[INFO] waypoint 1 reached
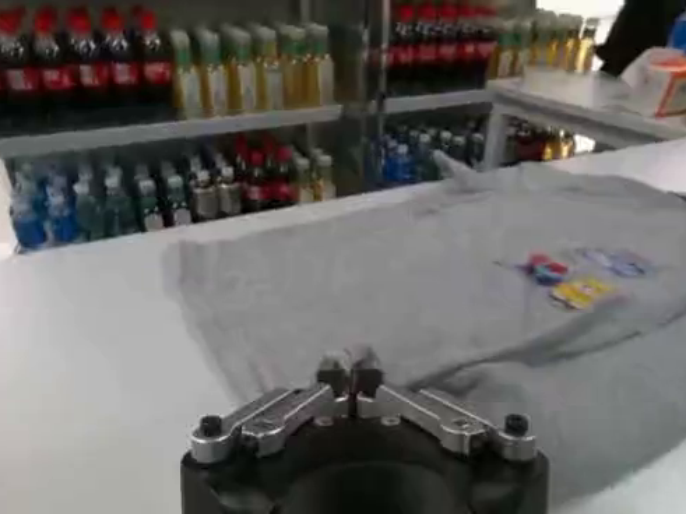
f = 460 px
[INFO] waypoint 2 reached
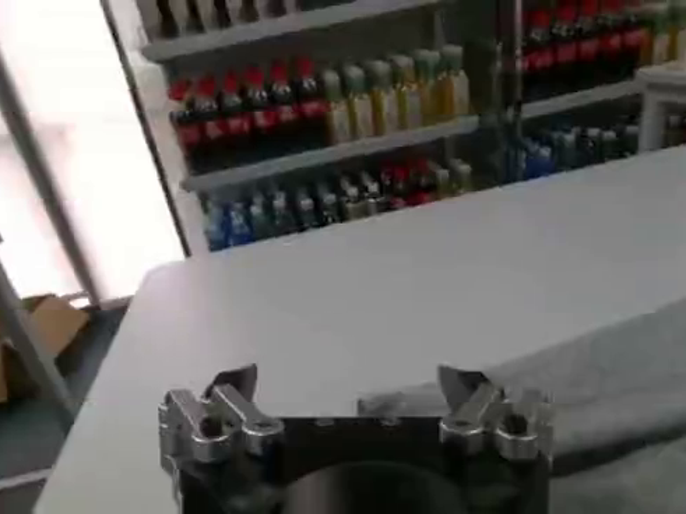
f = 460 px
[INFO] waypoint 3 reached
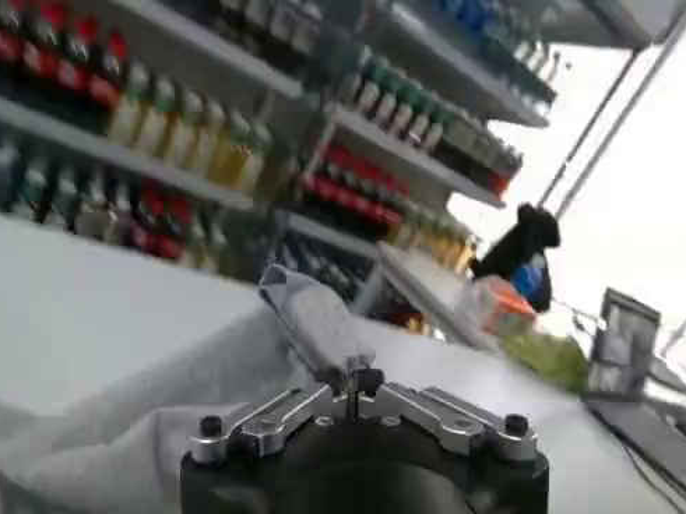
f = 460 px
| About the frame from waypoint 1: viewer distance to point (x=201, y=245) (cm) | 45.3 |
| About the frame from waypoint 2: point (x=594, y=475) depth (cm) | 25.5 |
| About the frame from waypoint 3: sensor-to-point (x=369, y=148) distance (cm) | 182.5 |
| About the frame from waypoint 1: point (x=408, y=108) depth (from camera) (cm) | 139.0 |
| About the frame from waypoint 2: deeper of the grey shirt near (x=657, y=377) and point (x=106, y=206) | point (x=106, y=206) |
